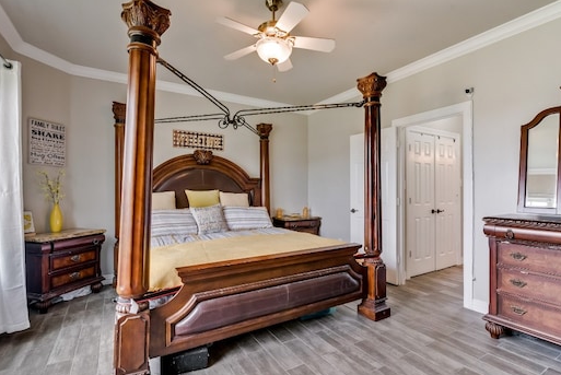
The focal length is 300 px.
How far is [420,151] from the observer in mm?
4320

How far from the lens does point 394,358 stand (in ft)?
7.24

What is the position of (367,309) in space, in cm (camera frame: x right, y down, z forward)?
(83, 116, 288)

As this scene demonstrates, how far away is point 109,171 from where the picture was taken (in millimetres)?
3853

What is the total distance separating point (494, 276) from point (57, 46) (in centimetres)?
464

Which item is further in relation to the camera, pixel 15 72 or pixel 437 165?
pixel 437 165

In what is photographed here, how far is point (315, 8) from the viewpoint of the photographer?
97.5 inches

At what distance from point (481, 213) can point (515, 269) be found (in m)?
0.78

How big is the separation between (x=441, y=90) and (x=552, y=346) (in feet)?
8.31

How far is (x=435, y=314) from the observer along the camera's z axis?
9.79 feet

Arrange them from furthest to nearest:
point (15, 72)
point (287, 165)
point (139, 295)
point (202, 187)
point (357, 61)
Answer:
point (287, 165) > point (202, 187) > point (357, 61) > point (15, 72) > point (139, 295)

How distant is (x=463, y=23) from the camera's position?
274cm

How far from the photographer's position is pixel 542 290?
2225mm

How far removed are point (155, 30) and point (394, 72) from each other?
3.02m

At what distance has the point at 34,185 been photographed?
3.29 meters

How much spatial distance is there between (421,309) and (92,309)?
3.30 m

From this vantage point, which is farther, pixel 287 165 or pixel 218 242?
pixel 287 165

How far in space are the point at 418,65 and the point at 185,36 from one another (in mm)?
2602

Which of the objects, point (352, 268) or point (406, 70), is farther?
point (406, 70)

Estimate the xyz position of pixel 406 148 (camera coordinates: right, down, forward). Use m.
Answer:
(1.66, -0.52, 4.02)

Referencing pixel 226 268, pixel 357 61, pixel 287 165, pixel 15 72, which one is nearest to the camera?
pixel 226 268

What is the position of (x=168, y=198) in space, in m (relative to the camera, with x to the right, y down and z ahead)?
(-1.45, 0.14, 3.92)

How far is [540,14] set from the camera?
8.51 feet
